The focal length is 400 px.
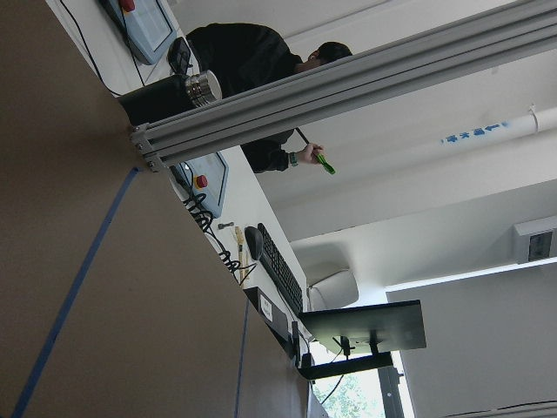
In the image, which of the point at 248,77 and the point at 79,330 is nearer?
the point at 79,330

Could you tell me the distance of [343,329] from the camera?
3.776 feet

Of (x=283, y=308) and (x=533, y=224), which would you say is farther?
(x=533, y=224)

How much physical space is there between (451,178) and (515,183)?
1.103 ft

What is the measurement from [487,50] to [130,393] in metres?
0.575

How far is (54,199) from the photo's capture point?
16.37 inches

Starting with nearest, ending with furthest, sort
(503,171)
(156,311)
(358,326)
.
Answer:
(156,311), (358,326), (503,171)

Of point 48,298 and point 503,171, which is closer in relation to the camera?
point 48,298

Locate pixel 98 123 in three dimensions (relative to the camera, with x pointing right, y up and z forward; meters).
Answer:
(-0.230, 0.113, 0.517)

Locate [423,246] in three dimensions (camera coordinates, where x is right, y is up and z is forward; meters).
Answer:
(0.917, -0.226, 2.571)

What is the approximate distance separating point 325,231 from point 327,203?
22.7 cm

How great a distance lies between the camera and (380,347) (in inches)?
51.41

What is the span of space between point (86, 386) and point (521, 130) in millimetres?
2595

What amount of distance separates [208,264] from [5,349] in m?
0.403

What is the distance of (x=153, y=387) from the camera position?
1.620 feet

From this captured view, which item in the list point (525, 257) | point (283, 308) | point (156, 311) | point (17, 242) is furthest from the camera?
point (525, 257)

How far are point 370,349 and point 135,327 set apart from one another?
39.41 inches

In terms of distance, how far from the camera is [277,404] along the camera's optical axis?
86.8 centimetres

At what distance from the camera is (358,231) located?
2463 millimetres

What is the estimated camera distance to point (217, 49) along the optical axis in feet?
5.118

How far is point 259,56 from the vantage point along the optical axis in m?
1.589

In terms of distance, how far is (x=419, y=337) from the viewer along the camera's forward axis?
124.1 cm

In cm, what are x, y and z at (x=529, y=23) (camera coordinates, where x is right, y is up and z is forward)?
(28.9, 21.7, 46.3)
